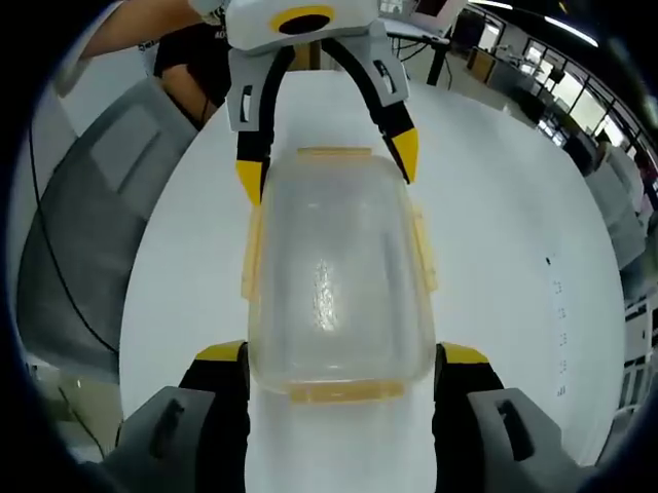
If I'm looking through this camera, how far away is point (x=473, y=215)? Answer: I'd estimate 23.6 centimetres.
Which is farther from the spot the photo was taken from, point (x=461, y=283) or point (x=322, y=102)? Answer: The more distant is point (x=322, y=102).
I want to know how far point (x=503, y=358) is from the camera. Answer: It's about 16.3 centimetres away.
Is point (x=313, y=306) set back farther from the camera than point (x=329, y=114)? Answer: no
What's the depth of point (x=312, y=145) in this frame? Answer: It's 27.3 centimetres away.
